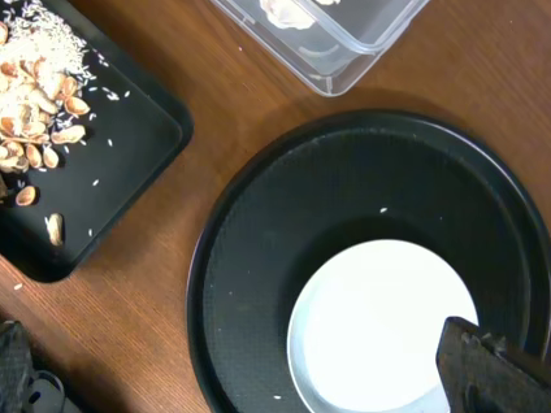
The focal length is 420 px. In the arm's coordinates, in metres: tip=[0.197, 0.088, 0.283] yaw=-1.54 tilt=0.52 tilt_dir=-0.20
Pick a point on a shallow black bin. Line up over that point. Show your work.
Shallow black bin: at (376, 174)
Spot straight below the gripper: (195, 245)
Gap right in the image ≈ 0.174 m
Gap up in the image ≈ 0.067 m
Image right, in the arm's axes = (cos(yaw), sin(yaw)) = (cos(-1.54), sin(-1.54)) = (0.031, -1.000)
Image up, in the arm's axes = (-sin(yaw), cos(yaw)) = (1.000, 0.031)
Move = gap right × image right + gap up × image up = 0.174 × (0.031, -1.000) + 0.067 × (1.000, 0.031) = (0.072, -0.172) m
Goal = tip + move = (0.197, 0.088) + (0.072, -0.172) = (0.269, -0.084) m
Distance to move = √(0.072² + (-0.172)²) = 0.186 m
Lined up already (within 0.02 m)? 0.186 ≥ 0.02, so no
